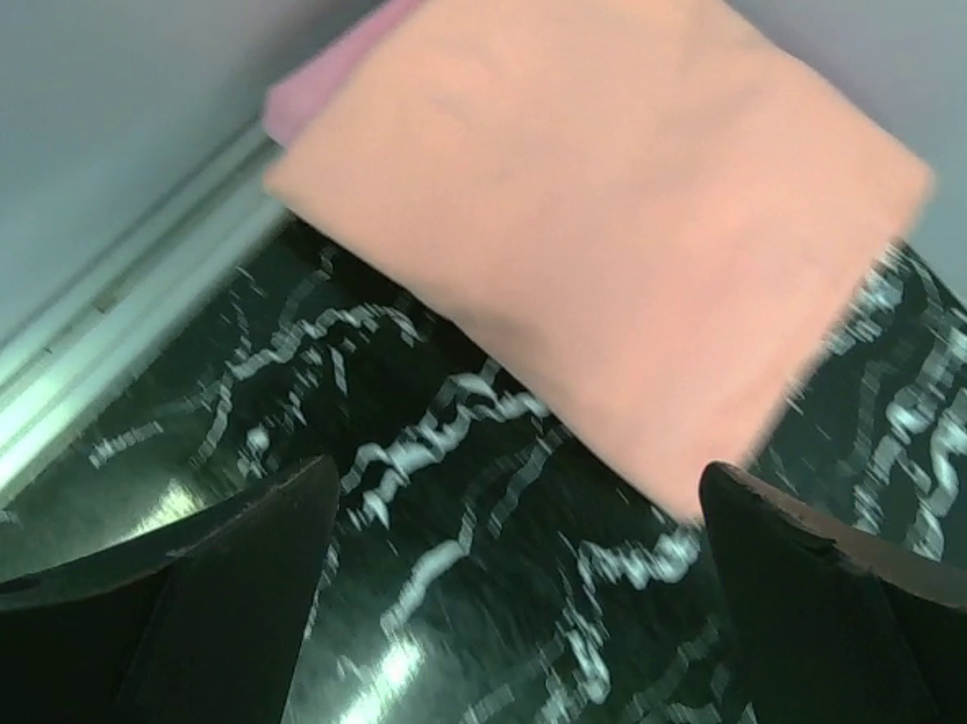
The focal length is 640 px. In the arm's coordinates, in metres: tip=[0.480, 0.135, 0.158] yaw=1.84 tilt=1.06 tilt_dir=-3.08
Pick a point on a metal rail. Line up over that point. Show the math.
Metal rail: pixel (115, 328)
Spot straight below the gripper: (407, 489)
Gap right in the image ≈ -0.120 m
Gap up in the image ≈ 0.062 m
Image right, in the arm's axes = (cos(yaw), sin(yaw)) = (cos(1.84), sin(1.84)) = (-0.266, 0.964)
Image up, in the arm's axes = (-sin(yaw), cos(yaw)) = (-0.964, -0.266)
Move = gap right × image right + gap up × image up = -0.120 × (-0.266, 0.964) + 0.062 × (-0.964, -0.266) = (-0.028, -0.132) m
New position = tip + move = (0.480, 0.135) + (-0.028, -0.132) = (0.452, 0.003) m
Length of the move = √((-0.028)² + (-0.132)²) = 0.135 m
Already lined up (within 0.02 m)? 0.135 ≥ 0.02, so no
